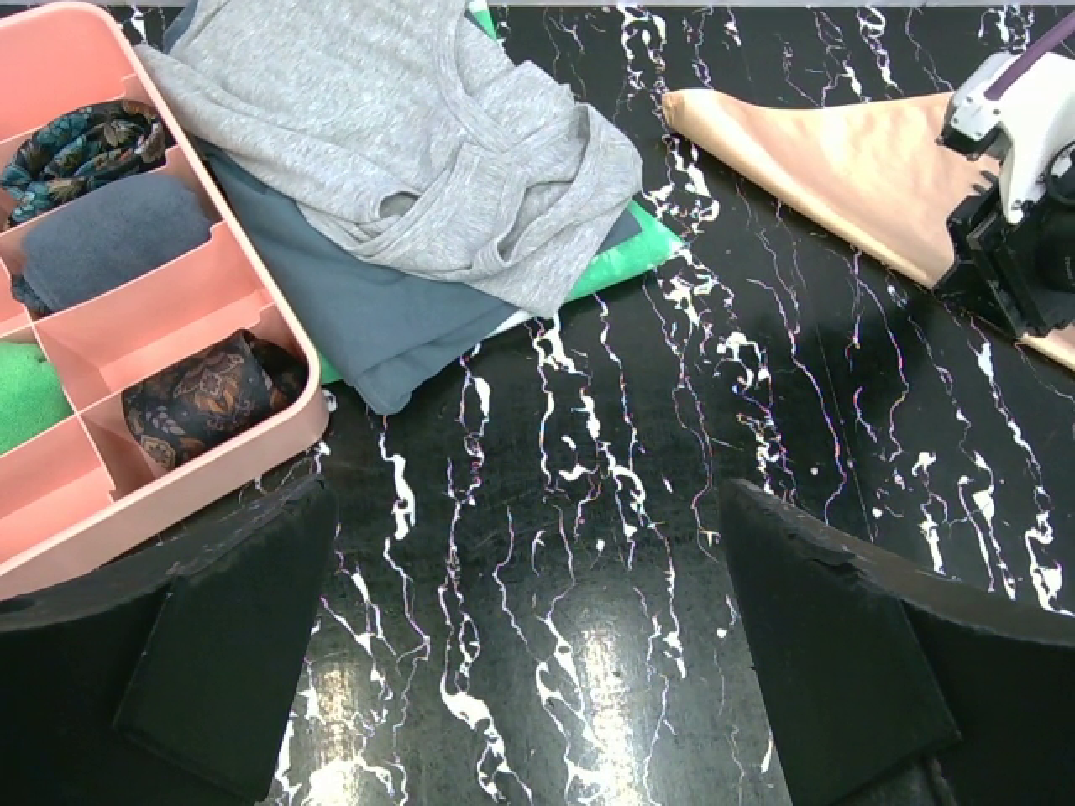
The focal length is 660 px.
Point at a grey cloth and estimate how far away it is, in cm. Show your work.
Pixel: (110, 235)
Endpoints: (11, 286), (193, 195)
Size in pixels = sqrt((193 - 11)^2 + (286 - 195)^2) = 203 px
True size: about 10.4 cm
Depth = focal length * true size / size in pixels = 660 * 10.4 / 203 = 33.8 cm
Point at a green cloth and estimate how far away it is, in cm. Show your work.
Pixel: (31, 393)
Endpoints: (36, 345), (36, 435)
Size in pixels = 435 - 345 = 90 px
True size: about 4.7 cm
Depth = focal length * true size / size in pixels = 660 * 4.7 / 90 = 34.5 cm
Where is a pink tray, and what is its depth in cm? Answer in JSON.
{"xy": [84, 496], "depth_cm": 37.7}
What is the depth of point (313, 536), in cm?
13.1
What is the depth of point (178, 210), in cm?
36.0
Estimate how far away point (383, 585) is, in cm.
38.6
